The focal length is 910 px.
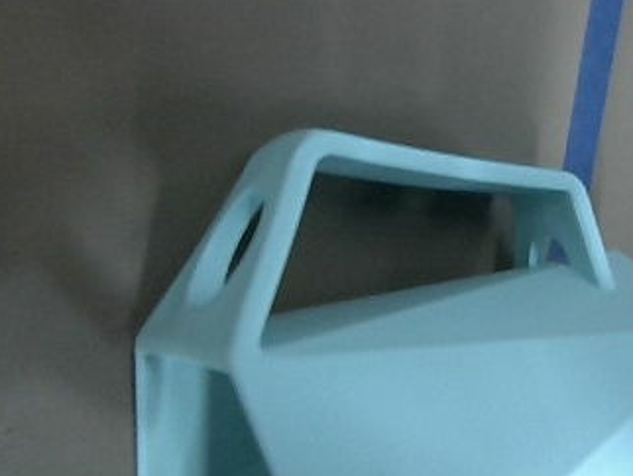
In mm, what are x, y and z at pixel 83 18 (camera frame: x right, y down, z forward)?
(-36, -34, 147)

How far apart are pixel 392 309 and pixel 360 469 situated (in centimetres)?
3.6

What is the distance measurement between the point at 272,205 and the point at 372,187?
3.9 cm

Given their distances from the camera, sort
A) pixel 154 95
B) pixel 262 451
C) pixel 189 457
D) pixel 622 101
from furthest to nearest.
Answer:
1. pixel 622 101
2. pixel 189 457
3. pixel 154 95
4. pixel 262 451

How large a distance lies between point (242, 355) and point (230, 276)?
0.032m

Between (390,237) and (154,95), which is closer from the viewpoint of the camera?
(154,95)

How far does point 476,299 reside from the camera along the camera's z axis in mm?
170

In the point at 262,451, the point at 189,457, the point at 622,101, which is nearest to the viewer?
the point at 262,451

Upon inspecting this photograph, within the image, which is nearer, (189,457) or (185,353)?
(185,353)

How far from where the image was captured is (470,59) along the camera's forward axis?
185 millimetres

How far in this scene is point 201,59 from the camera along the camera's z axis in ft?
0.519

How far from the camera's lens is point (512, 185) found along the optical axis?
180mm

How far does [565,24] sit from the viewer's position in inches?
7.59

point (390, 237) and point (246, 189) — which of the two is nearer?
point (246, 189)

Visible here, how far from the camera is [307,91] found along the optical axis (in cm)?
17.0

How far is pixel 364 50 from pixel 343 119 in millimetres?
14

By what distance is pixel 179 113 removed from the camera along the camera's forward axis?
161 mm

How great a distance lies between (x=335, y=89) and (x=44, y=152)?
0.053 metres

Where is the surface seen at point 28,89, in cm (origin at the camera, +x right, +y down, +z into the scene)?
(-4.5, -2.3, 14.8)

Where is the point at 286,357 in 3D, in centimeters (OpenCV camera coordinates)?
(-0.4, 1.8, 14.0)

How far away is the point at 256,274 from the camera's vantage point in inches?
5.72

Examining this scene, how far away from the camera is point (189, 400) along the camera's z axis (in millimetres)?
178

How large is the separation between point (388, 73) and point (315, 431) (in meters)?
0.075
